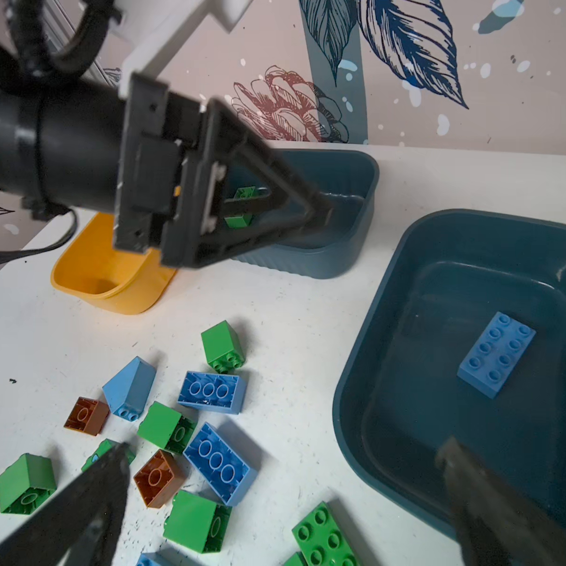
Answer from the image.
Relative to the green lego at x=27, y=484, is steering to the left a move toward or away from it?
Toward.
If the green lego at x=27, y=484 were knocked directly away from the green brick at x=165, y=427, would it slide toward the right or left edge of the picture?
Left.
